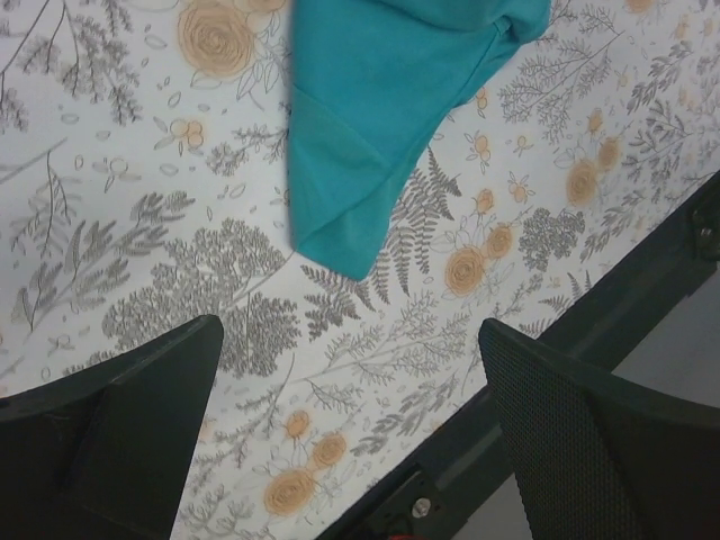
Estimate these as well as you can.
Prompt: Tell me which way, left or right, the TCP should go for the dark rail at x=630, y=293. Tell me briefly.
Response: Relative to the gripper, the dark rail at x=630, y=293 is on the right.

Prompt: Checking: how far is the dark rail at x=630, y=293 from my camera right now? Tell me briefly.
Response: The depth of the dark rail at x=630, y=293 is 475 millimetres.

